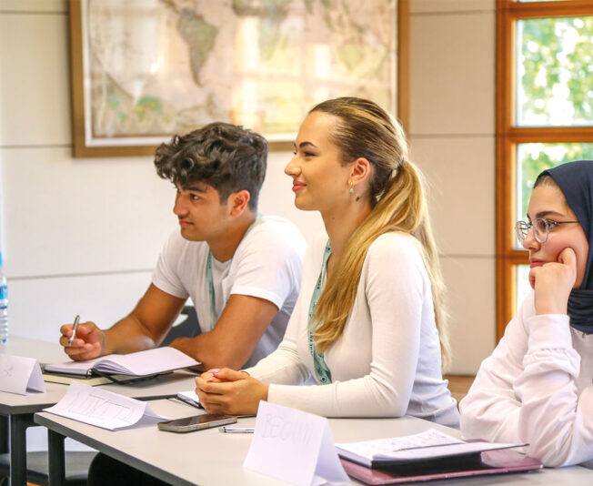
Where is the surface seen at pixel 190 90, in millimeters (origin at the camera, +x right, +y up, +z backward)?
(-514, 739, -7323)

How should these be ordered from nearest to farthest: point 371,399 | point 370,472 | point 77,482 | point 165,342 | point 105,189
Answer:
1. point 370,472
2. point 371,399
3. point 77,482
4. point 165,342
5. point 105,189

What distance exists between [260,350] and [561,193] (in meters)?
2.04

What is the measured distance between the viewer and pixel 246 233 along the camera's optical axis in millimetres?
4728

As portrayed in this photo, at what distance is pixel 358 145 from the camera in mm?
3761

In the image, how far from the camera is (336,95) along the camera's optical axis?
310 inches

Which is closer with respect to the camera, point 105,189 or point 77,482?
point 77,482

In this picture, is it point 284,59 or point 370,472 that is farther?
point 284,59

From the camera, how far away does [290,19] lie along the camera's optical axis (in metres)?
7.68

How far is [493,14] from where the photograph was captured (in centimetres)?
808

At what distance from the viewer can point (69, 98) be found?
22.8 ft

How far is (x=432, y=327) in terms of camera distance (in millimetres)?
3575

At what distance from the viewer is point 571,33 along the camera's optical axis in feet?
26.6

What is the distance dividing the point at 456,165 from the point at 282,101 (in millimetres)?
1179

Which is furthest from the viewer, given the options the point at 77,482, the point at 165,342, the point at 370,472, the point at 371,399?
the point at 165,342

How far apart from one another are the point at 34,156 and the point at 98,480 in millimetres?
3431

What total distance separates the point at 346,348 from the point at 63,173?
371 cm

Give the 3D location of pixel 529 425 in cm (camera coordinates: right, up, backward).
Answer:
(41, -32, -264)

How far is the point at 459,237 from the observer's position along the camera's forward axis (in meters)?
8.38

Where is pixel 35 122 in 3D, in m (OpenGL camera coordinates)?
(-1.18, 0.55, -6.86)

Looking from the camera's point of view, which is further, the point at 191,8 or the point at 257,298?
the point at 191,8

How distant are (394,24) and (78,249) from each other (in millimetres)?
2202

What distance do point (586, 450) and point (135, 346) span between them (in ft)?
7.90
